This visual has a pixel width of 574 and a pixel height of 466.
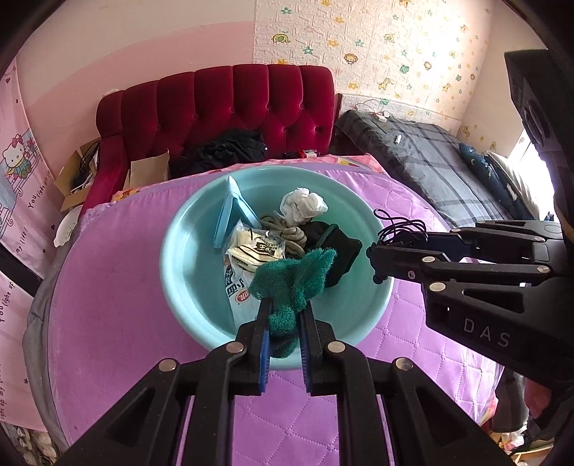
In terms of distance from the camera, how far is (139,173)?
0.836 m

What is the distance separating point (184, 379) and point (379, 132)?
4.381ft

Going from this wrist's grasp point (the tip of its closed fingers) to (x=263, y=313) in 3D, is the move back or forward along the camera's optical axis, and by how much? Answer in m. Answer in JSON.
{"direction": "back", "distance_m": 0.029}

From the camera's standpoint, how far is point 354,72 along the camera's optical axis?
98.2 cm

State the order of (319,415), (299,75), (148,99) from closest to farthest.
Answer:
(319,415) → (148,99) → (299,75)

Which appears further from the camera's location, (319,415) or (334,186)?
(334,186)

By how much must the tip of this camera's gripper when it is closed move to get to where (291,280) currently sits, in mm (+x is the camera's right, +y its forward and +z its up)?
(5, -13, 17)

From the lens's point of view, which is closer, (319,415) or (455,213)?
(319,415)

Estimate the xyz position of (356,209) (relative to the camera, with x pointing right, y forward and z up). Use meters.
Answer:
(0.101, 0.289, 0.054)

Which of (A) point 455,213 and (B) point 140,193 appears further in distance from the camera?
(A) point 455,213

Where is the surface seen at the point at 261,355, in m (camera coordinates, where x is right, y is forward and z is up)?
(-0.008, 0.076, -0.040)

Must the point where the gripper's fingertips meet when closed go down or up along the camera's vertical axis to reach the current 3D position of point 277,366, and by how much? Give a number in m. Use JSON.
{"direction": "down", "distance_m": 0.066}

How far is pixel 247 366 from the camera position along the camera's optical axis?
72 millimetres

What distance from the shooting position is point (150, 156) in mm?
866

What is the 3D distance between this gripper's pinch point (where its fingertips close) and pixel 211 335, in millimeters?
92

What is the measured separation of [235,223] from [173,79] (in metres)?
0.983

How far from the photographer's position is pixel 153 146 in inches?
33.21

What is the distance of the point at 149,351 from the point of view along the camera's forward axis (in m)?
0.237

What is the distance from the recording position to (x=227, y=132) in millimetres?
880

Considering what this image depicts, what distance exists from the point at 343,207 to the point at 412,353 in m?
0.240

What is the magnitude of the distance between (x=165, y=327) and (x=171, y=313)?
0.022 metres

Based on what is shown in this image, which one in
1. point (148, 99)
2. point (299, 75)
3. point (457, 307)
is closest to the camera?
point (457, 307)

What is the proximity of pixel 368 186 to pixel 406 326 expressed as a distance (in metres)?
0.301

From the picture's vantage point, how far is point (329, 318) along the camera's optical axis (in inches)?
10.76

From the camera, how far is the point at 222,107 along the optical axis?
85.9cm

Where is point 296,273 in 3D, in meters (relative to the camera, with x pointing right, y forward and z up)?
(0.007, 0.117, -0.013)

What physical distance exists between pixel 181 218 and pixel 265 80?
38.18 inches
